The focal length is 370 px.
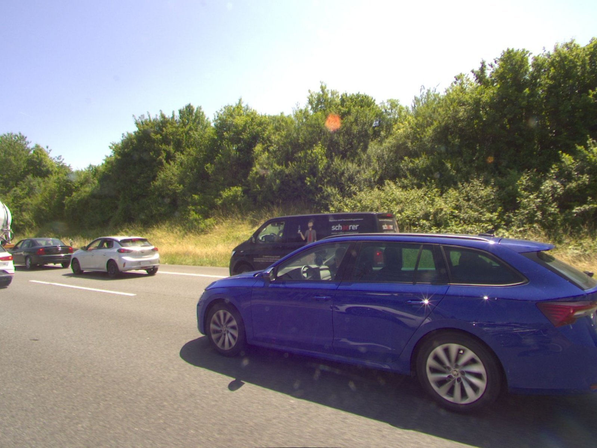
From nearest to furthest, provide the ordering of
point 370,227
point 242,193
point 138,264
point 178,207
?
point 370,227 → point 138,264 → point 242,193 → point 178,207

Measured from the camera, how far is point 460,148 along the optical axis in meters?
21.2

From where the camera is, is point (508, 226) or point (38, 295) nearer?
point (38, 295)

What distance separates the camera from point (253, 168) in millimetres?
27373

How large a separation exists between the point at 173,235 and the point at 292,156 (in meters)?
10.6

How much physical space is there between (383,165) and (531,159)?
26.1ft

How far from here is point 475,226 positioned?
15.4 m

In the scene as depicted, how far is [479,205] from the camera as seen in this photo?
650 inches

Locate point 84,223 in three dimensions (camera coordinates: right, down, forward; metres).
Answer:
(-21.27, -0.09, 36.53)

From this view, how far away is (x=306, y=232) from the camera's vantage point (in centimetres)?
888

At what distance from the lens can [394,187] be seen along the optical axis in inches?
830

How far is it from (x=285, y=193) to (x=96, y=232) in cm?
1899

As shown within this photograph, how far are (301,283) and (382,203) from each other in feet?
53.8

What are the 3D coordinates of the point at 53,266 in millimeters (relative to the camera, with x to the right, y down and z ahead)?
(-12003, 1992, 17974)

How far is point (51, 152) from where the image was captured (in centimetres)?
5779

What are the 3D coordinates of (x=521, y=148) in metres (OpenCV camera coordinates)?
(12.24, -3.97, 20.12)

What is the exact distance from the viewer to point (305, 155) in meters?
25.2

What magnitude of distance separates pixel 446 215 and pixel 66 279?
50.8 ft

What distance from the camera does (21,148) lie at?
5326 centimetres

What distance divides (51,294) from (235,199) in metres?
18.7

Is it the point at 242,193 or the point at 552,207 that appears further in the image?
the point at 242,193

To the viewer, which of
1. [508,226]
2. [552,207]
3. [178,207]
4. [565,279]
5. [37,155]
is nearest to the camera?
[565,279]
